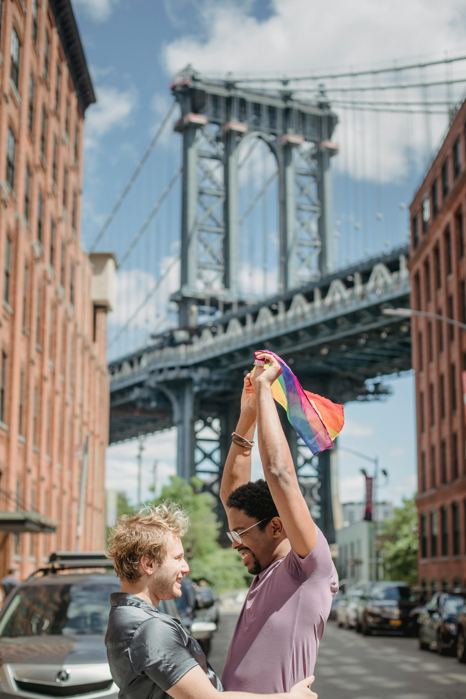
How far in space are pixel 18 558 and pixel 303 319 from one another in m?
40.6

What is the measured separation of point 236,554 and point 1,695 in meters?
69.0

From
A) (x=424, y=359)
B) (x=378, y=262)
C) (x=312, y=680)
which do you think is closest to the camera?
(x=312, y=680)

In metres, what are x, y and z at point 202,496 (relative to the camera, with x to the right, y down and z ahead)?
(-2.16, 10.27, 65.44)

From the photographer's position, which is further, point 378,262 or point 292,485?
point 378,262

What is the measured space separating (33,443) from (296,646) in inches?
1164

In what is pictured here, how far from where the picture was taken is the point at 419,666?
58.2 feet

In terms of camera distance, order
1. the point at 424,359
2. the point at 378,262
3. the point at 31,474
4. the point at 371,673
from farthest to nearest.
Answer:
the point at 378,262, the point at 424,359, the point at 31,474, the point at 371,673

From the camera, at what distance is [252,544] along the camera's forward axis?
11.0 feet

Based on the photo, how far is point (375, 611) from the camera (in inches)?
1137

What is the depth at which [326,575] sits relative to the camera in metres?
3.10

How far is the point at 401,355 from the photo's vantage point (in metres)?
75.2

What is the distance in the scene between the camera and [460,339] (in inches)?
1736

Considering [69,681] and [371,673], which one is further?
[371,673]

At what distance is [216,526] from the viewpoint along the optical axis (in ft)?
220

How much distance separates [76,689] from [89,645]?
1.76ft

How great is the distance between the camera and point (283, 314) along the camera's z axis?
6956cm

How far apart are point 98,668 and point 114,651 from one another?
4.01 metres

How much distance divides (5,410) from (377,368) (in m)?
55.2

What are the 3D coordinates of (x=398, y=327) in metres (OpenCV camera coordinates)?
(11.55, -1.51, 65.00)

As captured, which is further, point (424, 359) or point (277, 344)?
point (277, 344)

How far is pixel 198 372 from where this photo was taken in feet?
262

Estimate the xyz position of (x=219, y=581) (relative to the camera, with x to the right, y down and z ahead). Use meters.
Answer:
(-0.93, 16.13, 64.81)
